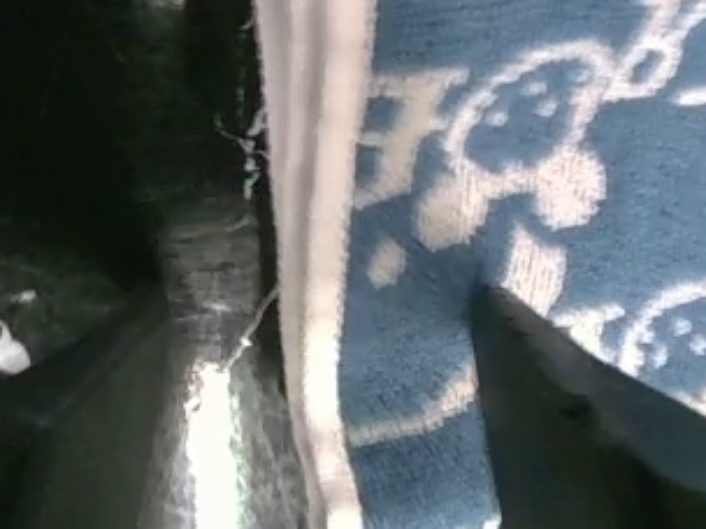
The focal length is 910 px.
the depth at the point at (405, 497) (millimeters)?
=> 158 mm.
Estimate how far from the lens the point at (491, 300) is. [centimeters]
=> 13.6 cm.
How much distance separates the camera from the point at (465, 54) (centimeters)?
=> 11.8 cm.
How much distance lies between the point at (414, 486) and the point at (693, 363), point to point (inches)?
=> 2.3 in.
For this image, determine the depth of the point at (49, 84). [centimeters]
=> 12.5 cm.
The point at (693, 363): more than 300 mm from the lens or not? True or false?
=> False.
